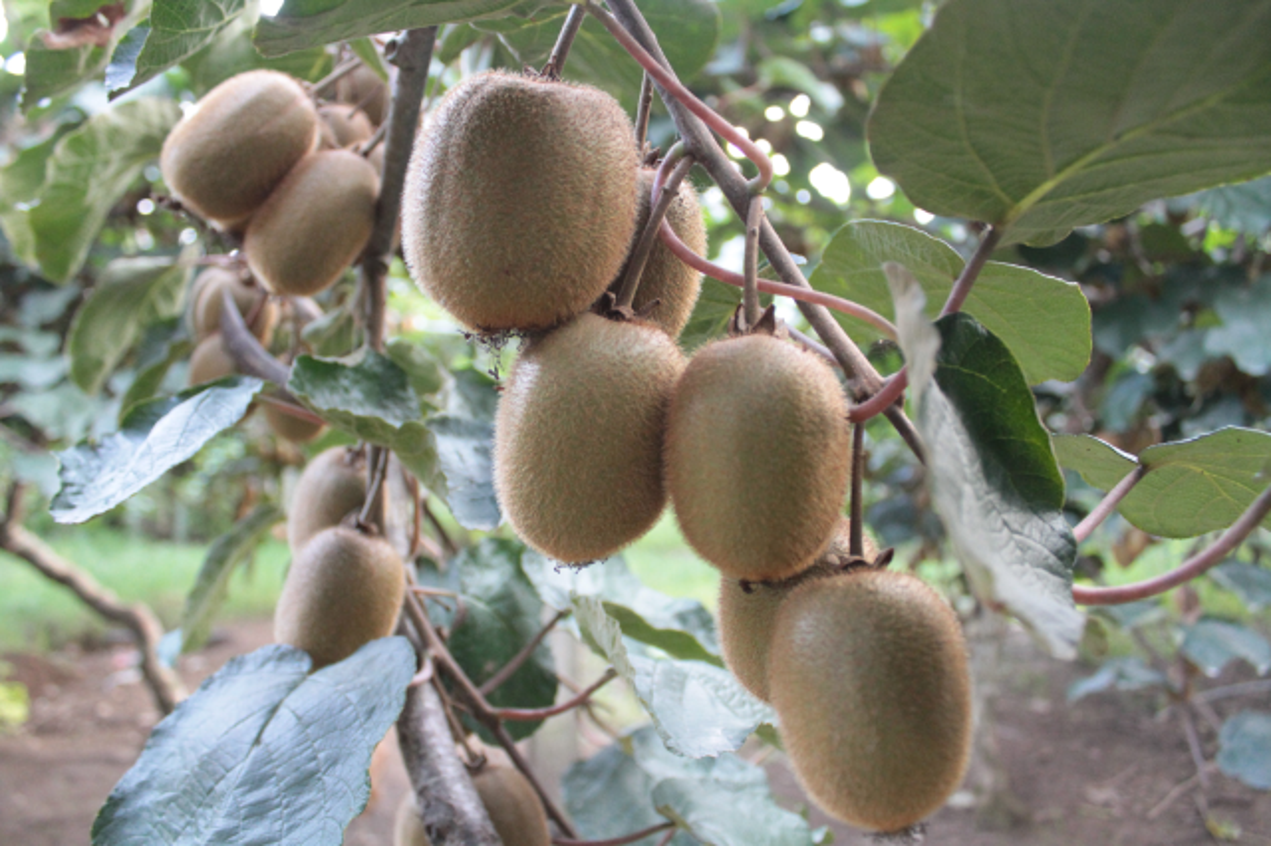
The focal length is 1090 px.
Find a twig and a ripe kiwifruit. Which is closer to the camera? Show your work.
Twig: at (555, 707), depth ≈ 47.4 cm
Ripe kiwifruit: at (872, 696), depth ≈ 25.5 cm
Depths: 25.5 < 47.4
Closer to the camera: ripe kiwifruit
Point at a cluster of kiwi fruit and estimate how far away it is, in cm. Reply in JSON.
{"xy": [684, 435], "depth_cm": 27.7}
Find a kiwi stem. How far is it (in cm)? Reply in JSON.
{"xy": [654, 225], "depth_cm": 30.0}
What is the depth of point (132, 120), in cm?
56.2
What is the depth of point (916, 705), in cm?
25.4
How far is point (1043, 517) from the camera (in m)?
0.26
